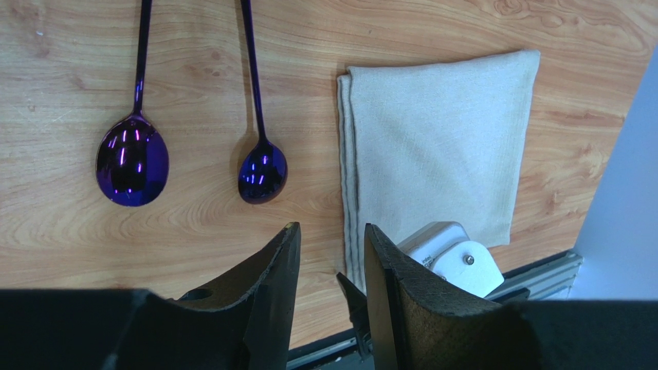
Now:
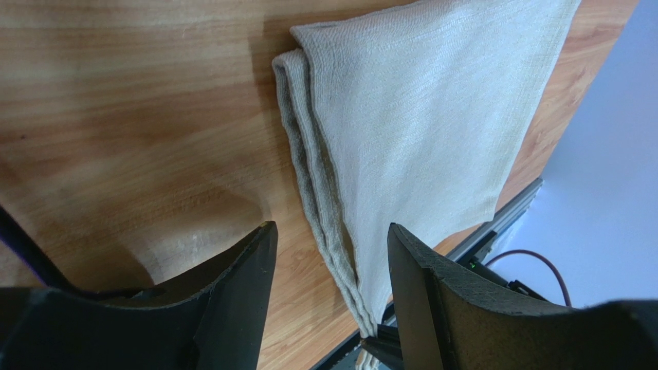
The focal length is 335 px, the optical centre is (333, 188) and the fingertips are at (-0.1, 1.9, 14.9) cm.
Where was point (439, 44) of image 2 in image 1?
[421, 85]
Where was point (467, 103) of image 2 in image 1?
[460, 135]
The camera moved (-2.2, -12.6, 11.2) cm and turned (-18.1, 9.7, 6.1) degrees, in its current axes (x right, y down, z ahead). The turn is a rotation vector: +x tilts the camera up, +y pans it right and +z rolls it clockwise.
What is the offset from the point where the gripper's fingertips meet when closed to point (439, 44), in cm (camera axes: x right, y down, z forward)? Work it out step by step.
Same point in image 1: (421, 85)
Lens distortion: small
Corrected for the turn = (421, 85) rotated by (18.1, -9.7, -6.1) degrees = (353, -50)
Parallax in y = -50 - 44 = -94 px
Pixels from centre = -50 - 188 = -238 px
Depth = (focal length * move down - pixels from centre * move ahead) / parallax = (335 * (-12.6) - (-238) * 11.2) / (-94) = (-4221 - (-2665.6)) / (-94) = -1555.4 / (-94) = 16.5 cm
Right of the camera = (x - centre x) * depth / focal length = (439 - 333) * 16.5 / 335 = 5.2 cm
Down from the camera = (y - centre y) * depth / focal length = (44 - 188) * 16.5 / 335 = -7.1 cm
Offset = (right, down, depth) - fingertips = (5.2, -7.1, 16.5) - (-0.1, 1.9, 14.9) = (5.3, -9.0, 1.6) cm
Between the fingers? no
